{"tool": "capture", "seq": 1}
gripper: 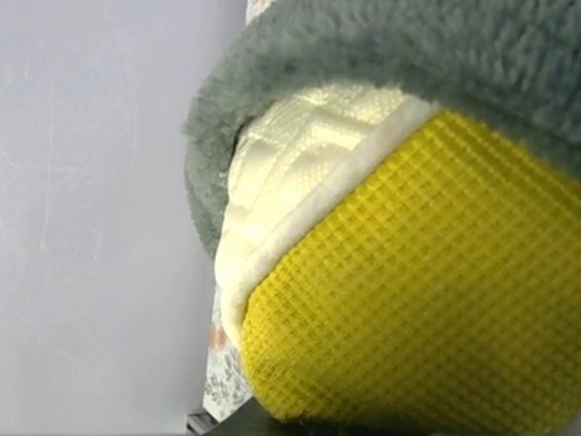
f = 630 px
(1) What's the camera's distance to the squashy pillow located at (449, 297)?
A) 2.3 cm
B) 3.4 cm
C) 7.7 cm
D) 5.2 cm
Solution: C) 7.7 cm
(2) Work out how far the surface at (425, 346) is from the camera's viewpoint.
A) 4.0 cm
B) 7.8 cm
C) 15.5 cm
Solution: B) 7.8 cm
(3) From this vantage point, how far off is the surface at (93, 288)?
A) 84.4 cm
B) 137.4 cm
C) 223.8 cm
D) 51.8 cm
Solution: A) 84.4 cm
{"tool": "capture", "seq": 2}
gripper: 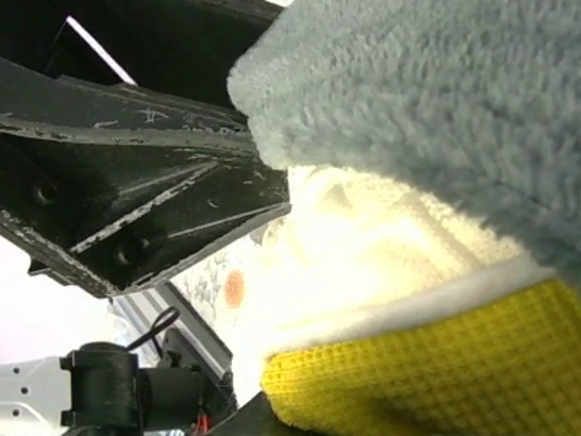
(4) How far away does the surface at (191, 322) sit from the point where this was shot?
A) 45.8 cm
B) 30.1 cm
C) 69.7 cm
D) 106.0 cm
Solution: C) 69.7 cm
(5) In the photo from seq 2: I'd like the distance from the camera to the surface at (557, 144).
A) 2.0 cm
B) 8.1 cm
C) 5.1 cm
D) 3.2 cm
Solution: B) 8.1 cm
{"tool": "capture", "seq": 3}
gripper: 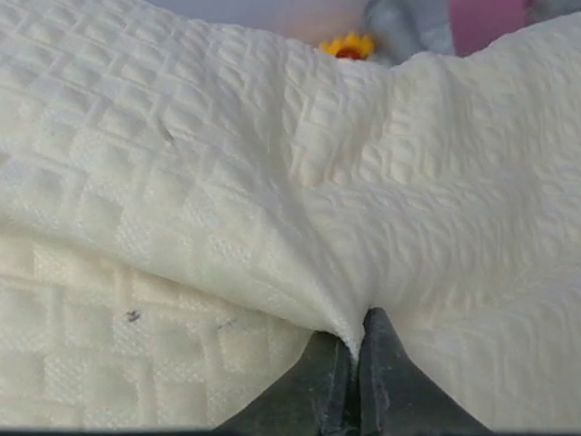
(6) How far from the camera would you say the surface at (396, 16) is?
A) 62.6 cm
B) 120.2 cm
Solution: A) 62.6 cm
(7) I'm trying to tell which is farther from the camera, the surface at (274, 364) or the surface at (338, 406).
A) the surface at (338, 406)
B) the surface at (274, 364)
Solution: B) the surface at (274, 364)
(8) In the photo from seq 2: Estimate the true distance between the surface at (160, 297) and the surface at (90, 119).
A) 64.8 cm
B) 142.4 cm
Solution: A) 64.8 cm
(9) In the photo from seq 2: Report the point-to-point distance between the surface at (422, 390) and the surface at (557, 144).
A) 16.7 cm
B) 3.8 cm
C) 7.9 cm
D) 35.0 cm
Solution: B) 3.8 cm
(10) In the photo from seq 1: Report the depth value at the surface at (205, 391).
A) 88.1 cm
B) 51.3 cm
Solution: A) 88.1 cm
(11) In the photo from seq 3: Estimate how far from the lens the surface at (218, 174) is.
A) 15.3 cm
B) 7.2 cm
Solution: A) 15.3 cm
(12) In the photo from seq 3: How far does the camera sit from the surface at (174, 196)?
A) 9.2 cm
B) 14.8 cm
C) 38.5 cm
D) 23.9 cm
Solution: B) 14.8 cm
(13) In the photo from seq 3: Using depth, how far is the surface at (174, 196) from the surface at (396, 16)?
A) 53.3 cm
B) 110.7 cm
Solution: A) 53.3 cm
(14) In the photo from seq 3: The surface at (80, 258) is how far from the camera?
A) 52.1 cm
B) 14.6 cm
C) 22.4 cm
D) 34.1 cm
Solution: B) 14.6 cm
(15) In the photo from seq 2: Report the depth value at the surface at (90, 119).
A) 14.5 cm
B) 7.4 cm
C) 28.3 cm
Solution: A) 14.5 cm
